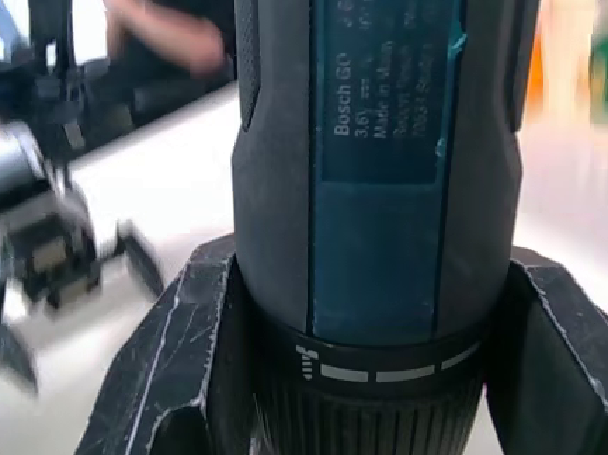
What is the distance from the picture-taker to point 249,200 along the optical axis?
6.7cm

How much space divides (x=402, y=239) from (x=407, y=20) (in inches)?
0.93

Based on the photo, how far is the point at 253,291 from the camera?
72 millimetres

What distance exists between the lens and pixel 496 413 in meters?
0.079

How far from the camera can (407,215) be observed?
0.199 ft

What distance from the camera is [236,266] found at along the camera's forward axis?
2.98 inches

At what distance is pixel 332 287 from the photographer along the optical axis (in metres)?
0.064

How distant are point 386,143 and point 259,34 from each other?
19mm

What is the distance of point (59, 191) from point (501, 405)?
0.339 m

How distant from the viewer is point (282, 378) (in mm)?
75

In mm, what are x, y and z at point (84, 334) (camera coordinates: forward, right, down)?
(425, -164, 81)

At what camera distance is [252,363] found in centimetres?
7.9

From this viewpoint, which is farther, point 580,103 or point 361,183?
point 580,103

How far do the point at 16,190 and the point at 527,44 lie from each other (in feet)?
1.113

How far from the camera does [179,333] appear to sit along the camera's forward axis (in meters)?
0.063

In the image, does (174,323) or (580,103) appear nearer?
(174,323)

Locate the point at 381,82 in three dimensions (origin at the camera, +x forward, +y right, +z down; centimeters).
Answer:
(5.7, 0.8, -1.5)

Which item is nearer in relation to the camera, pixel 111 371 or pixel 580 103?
pixel 111 371

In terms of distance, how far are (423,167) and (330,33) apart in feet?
0.057

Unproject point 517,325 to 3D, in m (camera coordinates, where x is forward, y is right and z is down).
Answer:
(0.072, 0.028, 0.013)
